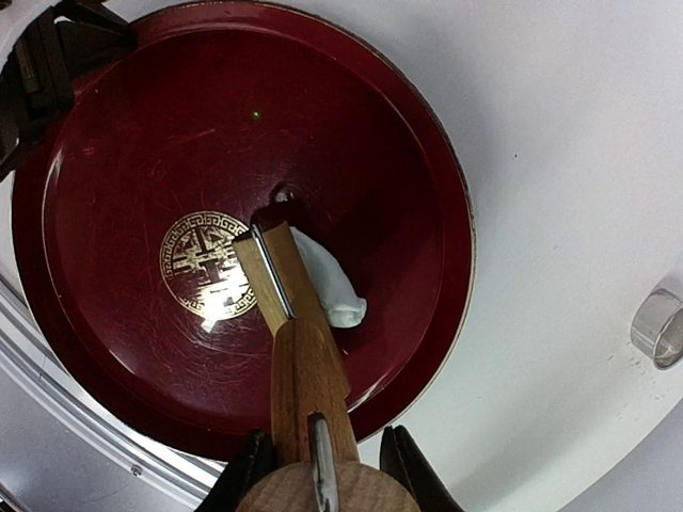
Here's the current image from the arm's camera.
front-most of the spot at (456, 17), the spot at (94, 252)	the spot at (456, 17)
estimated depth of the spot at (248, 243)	17.2 centimetres
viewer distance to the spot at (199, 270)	21.5 centimetres
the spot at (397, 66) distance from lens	18.1 centimetres
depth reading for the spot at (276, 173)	19.6 centimetres
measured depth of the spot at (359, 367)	22.9 centimetres
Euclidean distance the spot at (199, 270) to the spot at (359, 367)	11.8 centimetres
